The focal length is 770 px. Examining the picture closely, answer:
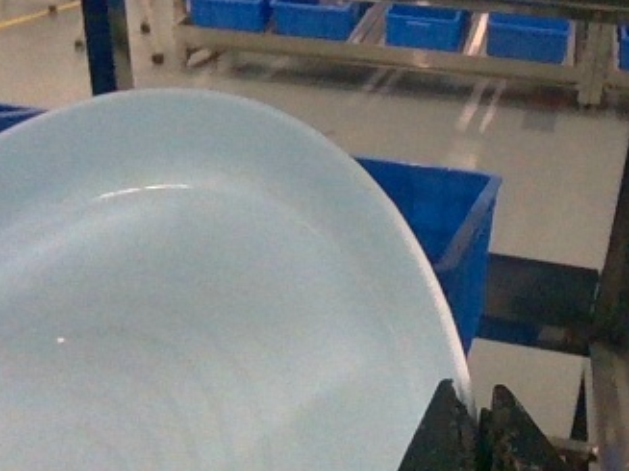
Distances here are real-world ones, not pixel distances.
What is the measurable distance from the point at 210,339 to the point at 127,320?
22mm

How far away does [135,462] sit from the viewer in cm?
14.5

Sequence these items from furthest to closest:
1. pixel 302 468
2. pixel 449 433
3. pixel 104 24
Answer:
pixel 104 24, pixel 302 468, pixel 449 433

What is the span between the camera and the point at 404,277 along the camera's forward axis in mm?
121

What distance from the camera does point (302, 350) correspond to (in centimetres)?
13.9

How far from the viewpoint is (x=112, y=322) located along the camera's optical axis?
0.166 metres

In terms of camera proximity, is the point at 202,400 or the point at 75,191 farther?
the point at 75,191

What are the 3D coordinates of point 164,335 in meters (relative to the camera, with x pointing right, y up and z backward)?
(-0.030, -0.020, -0.158)

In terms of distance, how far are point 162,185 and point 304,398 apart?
0.060 meters

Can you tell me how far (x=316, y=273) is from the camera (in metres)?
0.141

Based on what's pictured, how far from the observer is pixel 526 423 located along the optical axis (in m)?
0.087

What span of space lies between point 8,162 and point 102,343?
49 mm

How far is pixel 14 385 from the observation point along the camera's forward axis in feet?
0.558

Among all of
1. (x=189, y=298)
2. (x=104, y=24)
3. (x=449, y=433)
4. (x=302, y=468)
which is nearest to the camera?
(x=449, y=433)

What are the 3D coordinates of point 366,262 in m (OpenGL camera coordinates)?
(0.009, -0.005, -0.133)

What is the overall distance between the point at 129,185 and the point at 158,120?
17mm

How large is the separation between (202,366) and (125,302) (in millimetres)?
26

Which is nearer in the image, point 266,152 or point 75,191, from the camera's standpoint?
point 266,152

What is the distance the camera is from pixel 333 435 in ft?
0.422

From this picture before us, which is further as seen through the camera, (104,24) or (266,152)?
(104,24)

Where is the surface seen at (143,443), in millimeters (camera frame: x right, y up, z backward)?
(-31, -39, -147)

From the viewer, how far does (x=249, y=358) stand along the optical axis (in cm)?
14.5

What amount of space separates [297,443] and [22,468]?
0.060m
